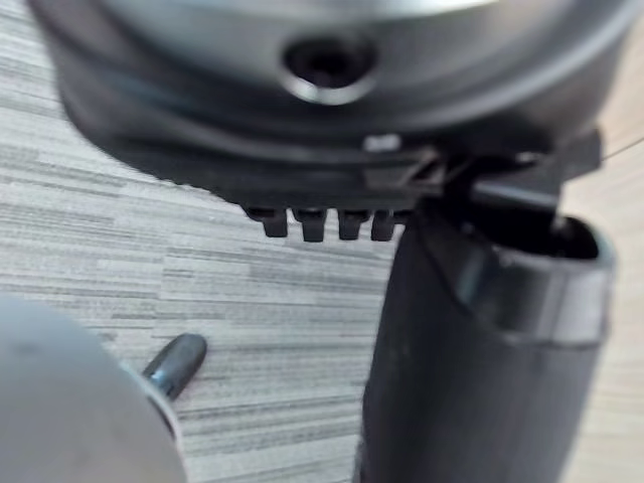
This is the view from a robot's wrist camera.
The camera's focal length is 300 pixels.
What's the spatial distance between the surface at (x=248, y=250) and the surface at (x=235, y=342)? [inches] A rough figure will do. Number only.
7
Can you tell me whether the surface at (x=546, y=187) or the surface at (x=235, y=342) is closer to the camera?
surface at (x=546, y=187)
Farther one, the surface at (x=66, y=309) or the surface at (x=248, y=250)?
surface at (x=248, y=250)
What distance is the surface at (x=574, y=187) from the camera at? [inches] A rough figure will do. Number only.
17
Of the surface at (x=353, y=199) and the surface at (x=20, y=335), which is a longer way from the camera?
surface at (x=20, y=335)
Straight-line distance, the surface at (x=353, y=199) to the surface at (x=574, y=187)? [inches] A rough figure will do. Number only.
21
